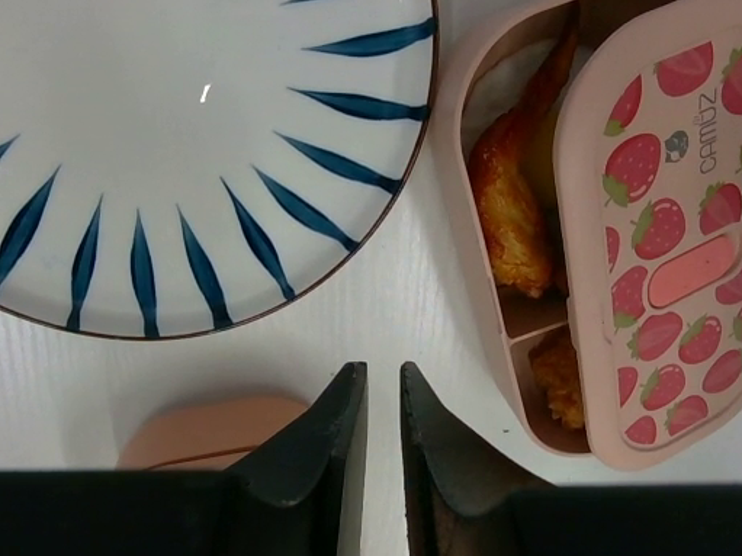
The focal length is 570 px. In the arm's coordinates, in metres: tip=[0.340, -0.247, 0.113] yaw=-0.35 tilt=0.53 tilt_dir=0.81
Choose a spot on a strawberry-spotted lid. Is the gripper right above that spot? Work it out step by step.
Strawberry-spotted lid: at (677, 135)
Where the gripper would land: (334, 274)
Gap right in the picture ≈ 0.111 m
Gap up in the picture ≈ 0.054 m
Picture right, in the arm's axes = (cos(yaw), sin(yaw)) = (cos(-0.35), sin(-0.35)) = (0.939, -0.343)
Picture up, in the arm's axes = (-sin(yaw), cos(yaw)) = (0.343, 0.939)
Move = gap right × picture right + gap up × picture up = 0.111 × (0.939, -0.343) + 0.054 × (0.343, 0.939) = (0.123, 0.013) m
New position = tip + move = (0.340, -0.247) + (0.123, 0.013) = (0.463, -0.234) m
Distance to move = √(0.123² + 0.013²) = 0.124 m
Lined up (within 0.02 m)? 0.124 ≥ 0.02, so no
